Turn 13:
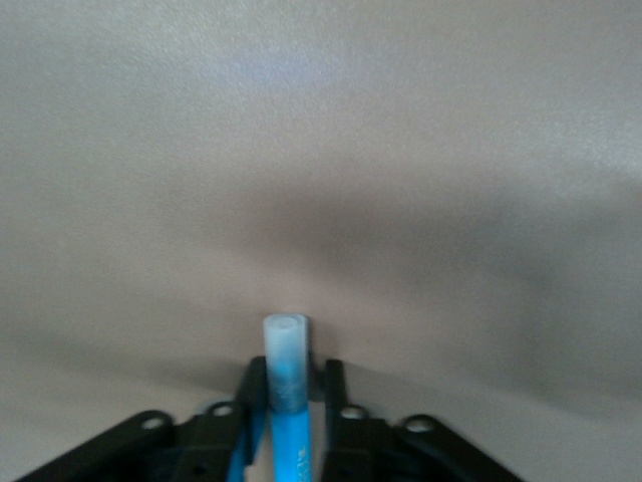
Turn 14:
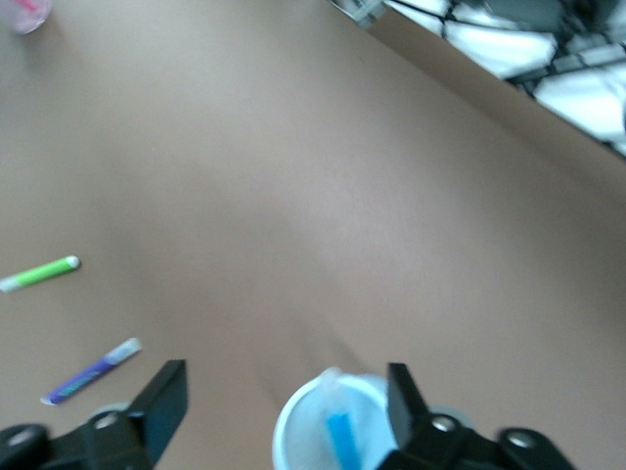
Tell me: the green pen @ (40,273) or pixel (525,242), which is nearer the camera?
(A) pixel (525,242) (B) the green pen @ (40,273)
A
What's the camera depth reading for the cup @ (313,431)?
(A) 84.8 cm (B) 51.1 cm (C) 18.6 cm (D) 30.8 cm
D
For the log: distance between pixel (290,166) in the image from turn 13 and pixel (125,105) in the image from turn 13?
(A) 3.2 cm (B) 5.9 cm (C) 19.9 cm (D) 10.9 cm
B
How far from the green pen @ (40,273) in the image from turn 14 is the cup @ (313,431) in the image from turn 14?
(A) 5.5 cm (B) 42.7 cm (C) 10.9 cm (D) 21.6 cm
B
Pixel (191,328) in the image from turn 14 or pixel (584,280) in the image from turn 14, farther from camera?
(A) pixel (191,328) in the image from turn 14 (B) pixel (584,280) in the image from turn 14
A
